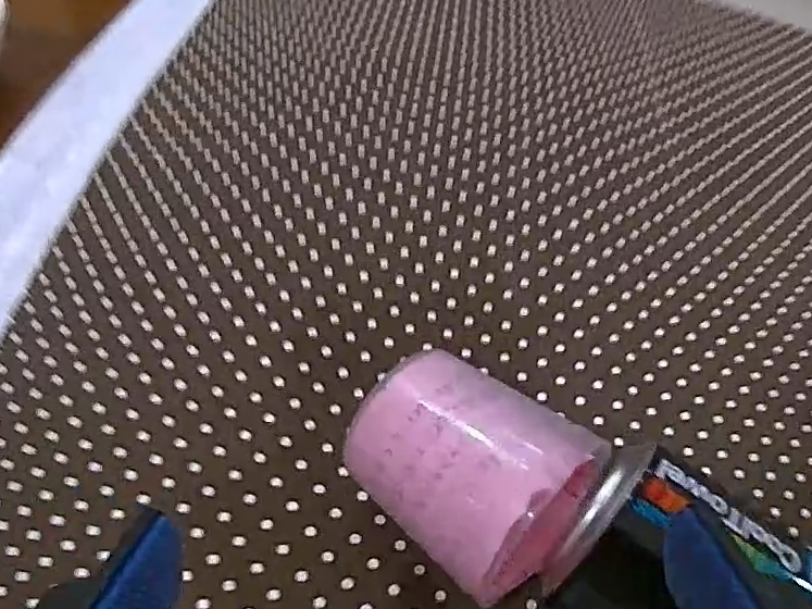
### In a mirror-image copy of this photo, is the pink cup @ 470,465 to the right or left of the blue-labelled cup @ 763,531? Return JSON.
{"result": "right"}

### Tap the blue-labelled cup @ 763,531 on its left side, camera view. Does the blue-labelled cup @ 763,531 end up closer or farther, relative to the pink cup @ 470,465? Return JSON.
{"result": "farther"}

